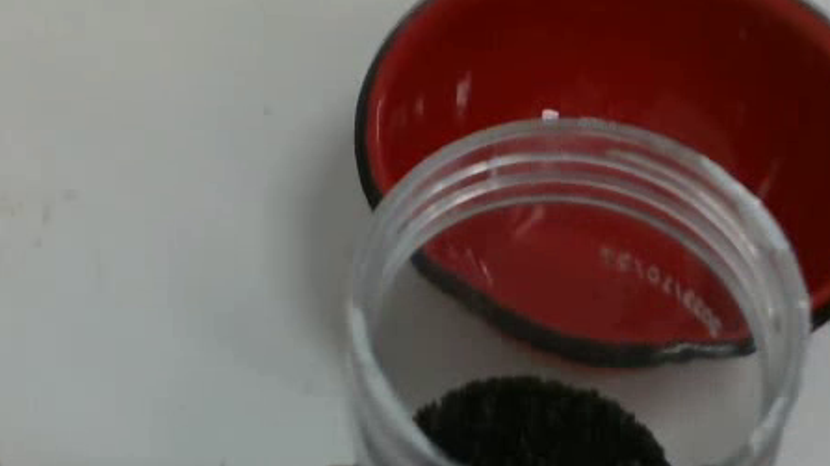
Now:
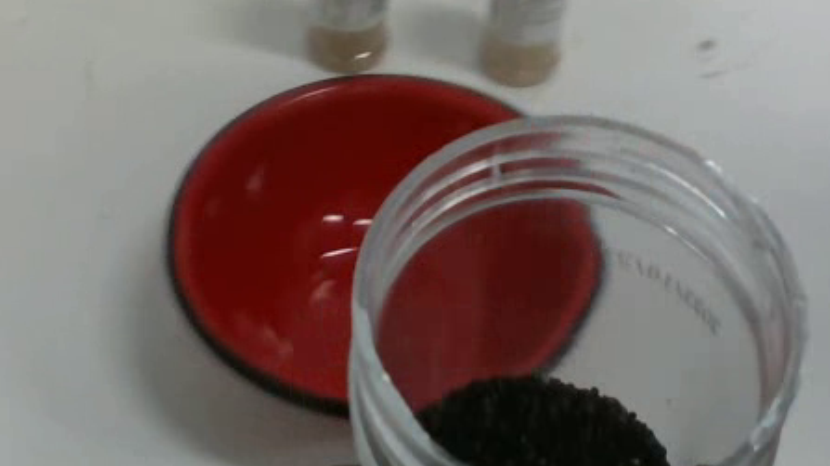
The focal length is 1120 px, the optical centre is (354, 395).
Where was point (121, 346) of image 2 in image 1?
[288, 258]
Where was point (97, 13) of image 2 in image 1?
out of view
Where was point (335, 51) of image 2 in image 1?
out of view
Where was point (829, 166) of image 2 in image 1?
out of view
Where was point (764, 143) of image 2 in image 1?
out of view
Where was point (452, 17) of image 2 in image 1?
out of view
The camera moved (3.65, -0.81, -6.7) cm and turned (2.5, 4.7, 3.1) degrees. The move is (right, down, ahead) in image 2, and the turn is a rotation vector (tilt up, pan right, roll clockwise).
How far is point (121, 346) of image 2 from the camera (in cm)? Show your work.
Same point in image 1: (288, 258)
Lens distortion: small
With the camera's turn undone = (288, 258) rotated by (-2.5, -4.7, -3.1) degrees = (190, 313)
Parallax in x = 190 - 121 = 69 px
Pixels from centre = 190 - 354 = -164 px
Depth = (focal length · move right - pixels from centre · move ahead) / parallax = (1120 · 3.65 - (-164) · (-6.7)) / 69 = (4088 - 1098.8) / 69 = 2989.2 / 69 = 43.3 cm
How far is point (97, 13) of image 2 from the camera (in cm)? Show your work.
Same point in image 1: out of view, so can't triangulate
Depth by eye ≈ 53.2 cm
